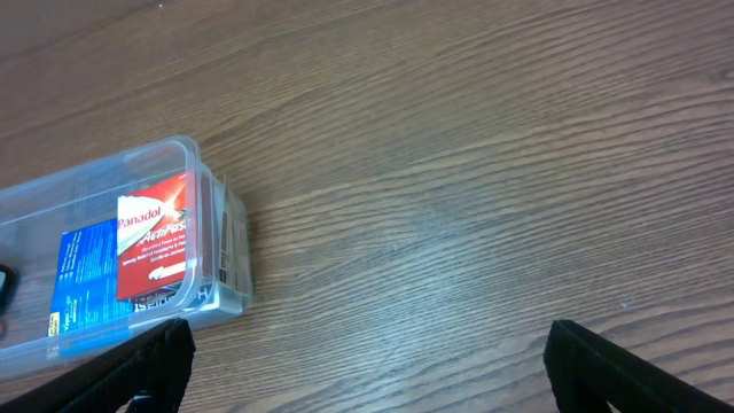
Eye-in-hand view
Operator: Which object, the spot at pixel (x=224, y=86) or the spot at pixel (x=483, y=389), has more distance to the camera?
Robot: The spot at pixel (x=224, y=86)
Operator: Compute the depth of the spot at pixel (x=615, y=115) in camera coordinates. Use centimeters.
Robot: 31.2 cm
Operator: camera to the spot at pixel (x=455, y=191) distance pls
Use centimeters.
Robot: 31.8 cm
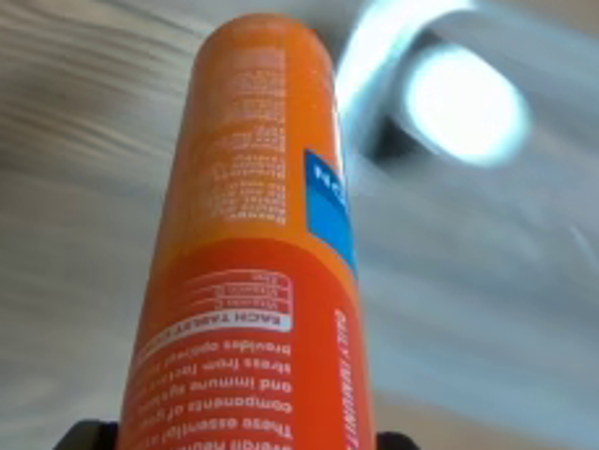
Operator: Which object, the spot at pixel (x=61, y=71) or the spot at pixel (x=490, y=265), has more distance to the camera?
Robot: The spot at pixel (x=490, y=265)
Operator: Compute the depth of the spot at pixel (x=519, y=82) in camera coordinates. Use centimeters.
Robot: 38.2 cm
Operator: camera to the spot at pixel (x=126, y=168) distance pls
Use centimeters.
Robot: 35.1 cm
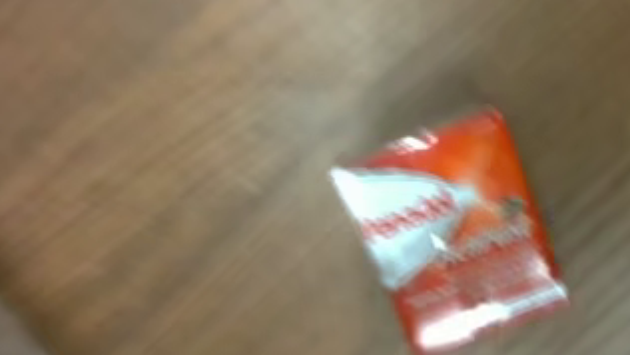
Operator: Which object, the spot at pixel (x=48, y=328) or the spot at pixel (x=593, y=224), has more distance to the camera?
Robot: The spot at pixel (x=48, y=328)
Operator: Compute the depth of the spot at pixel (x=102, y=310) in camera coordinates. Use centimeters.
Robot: 32.1 cm
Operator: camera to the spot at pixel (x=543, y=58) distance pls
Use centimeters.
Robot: 26.4 cm
